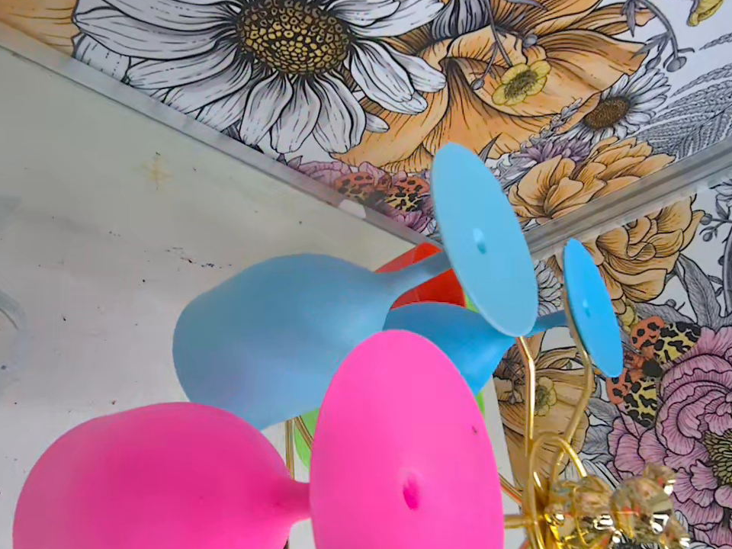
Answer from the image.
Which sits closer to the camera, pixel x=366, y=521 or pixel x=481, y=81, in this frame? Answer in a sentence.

Pixel x=366, y=521 is nearer the lens.

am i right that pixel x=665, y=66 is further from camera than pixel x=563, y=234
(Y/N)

N

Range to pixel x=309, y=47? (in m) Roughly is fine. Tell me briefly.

Maybe 0.51m.

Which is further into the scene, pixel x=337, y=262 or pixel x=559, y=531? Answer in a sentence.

Pixel x=337, y=262, it's more distant.

